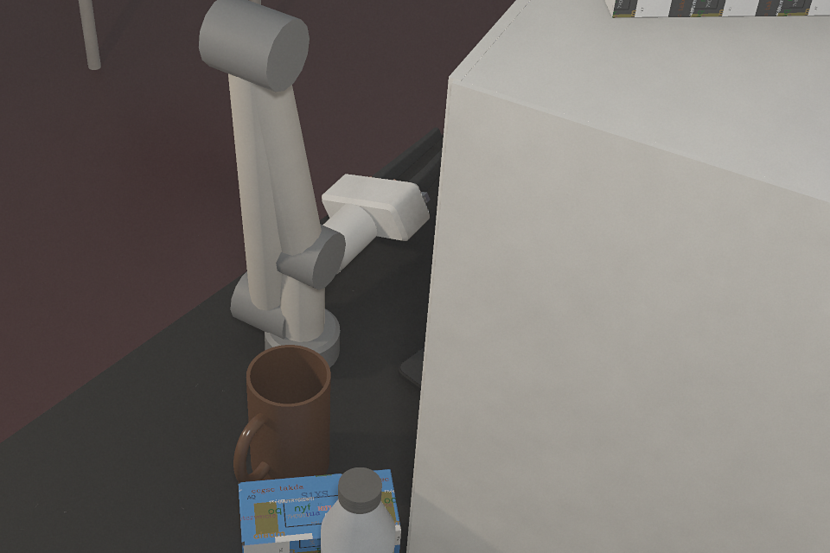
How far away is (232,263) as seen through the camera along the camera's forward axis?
2262mm

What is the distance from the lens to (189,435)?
1061mm

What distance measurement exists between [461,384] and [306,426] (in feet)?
0.853

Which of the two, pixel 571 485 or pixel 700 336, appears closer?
pixel 700 336

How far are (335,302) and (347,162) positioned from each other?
134.3 centimetres

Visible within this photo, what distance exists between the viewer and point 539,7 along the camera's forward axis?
66.8 cm

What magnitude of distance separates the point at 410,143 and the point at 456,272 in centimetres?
190.7

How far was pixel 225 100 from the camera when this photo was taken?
8.701ft

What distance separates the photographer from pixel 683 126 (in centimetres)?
59.1

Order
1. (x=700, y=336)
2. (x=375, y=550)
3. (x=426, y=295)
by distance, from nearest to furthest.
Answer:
(x=700, y=336) < (x=375, y=550) < (x=426, y=295)

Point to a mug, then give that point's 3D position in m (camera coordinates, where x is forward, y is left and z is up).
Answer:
(285, 426), at (0.964, 0.104, -0.120)

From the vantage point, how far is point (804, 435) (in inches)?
25.36

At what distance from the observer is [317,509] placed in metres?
0.921

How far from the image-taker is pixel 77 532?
38.60 inches

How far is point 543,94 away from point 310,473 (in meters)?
0.508

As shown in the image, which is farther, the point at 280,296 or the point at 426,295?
the point at 426,295

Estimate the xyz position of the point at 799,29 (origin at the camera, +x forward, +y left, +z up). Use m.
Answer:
(0.666, -0.213, 0.137)

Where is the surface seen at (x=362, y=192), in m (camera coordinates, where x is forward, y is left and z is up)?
(1.189, 0.052, 0.083)
